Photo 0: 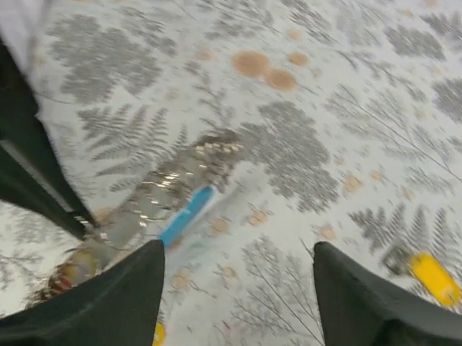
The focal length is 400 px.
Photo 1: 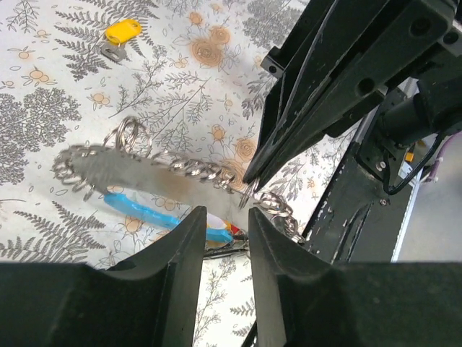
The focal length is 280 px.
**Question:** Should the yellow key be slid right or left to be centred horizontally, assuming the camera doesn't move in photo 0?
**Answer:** left

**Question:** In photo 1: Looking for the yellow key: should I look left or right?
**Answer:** left

